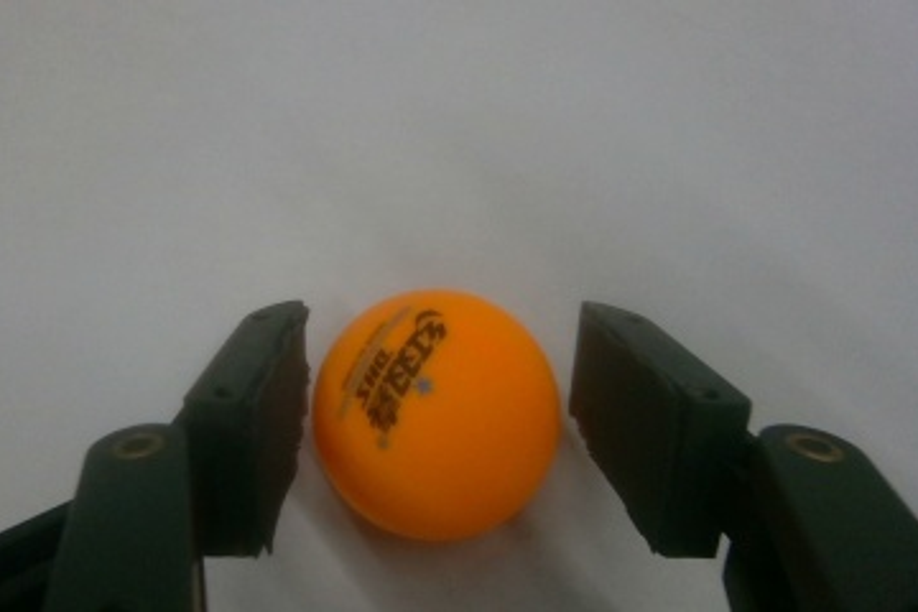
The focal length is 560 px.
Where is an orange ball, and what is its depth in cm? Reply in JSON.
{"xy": [434, 388], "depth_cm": 7.7}
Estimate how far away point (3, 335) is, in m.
0.122
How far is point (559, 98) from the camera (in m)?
0.156
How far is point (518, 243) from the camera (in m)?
0.136
